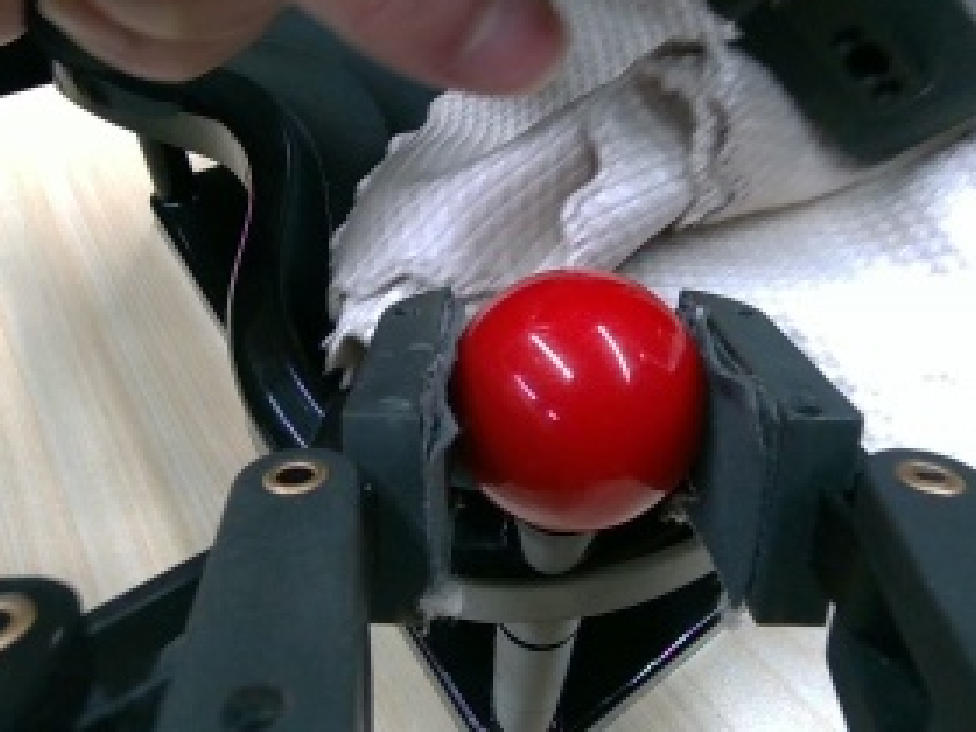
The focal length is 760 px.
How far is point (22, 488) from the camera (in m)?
0.24
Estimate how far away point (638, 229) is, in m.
0.13
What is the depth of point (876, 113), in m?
0.11
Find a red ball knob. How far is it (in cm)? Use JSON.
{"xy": [582, 401], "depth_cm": 7.4}
